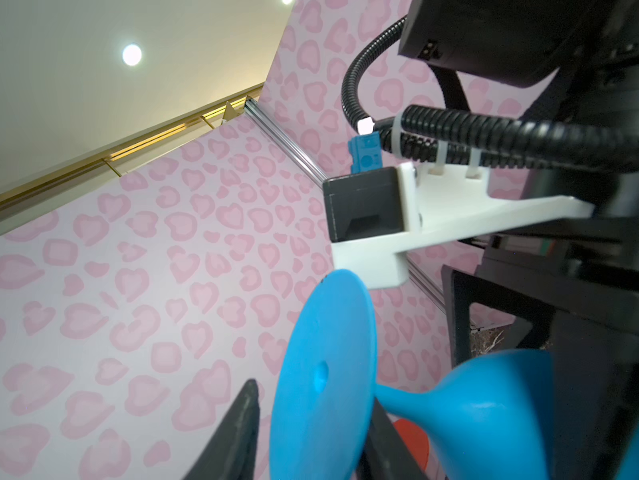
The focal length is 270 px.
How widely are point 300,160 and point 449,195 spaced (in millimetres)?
763

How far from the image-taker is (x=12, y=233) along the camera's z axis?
0.44 m

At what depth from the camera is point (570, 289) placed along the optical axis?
8.8cm

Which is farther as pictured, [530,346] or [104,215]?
[104,215]

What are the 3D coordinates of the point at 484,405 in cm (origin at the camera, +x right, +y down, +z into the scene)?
(5.8, 5.5, 9.9)

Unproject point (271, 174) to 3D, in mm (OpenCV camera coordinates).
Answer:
(-145, -182, 786)

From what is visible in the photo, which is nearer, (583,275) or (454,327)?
(583,275)

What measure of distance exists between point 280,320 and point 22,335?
43.7cm

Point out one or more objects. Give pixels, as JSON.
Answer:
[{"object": "blue glass", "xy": [324, 373]}]

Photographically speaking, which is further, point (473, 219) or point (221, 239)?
point (221, 239)

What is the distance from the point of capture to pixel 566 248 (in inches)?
3.67

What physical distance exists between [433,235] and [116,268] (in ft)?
1.94

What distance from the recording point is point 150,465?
0.40m

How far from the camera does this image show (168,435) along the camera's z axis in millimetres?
430

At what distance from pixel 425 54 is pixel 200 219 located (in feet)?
1.99

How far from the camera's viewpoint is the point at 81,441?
14.85 inches

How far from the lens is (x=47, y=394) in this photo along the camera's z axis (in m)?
0.38

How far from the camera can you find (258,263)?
64.6 centimetres
